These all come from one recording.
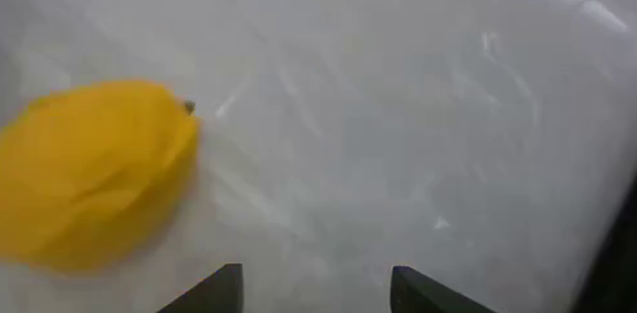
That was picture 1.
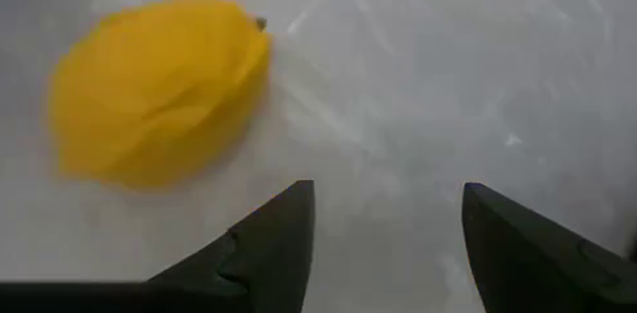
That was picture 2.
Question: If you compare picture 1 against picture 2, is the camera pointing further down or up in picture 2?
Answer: Down

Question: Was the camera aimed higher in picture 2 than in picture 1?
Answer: No

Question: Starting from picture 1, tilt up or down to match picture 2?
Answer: Down

